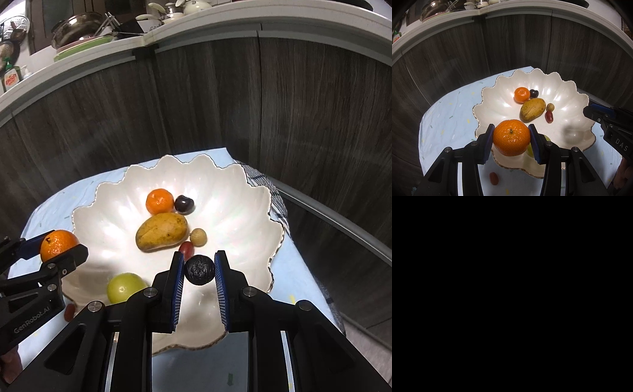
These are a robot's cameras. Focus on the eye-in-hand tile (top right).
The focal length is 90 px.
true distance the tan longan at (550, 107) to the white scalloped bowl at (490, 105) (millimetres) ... 155
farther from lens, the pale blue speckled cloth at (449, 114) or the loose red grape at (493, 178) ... pale blue speckled cloth
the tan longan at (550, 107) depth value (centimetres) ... 22.7
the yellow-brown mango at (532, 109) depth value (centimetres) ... 21.1
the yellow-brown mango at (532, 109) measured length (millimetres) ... 73
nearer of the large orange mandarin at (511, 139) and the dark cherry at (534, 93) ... large orange mandarin
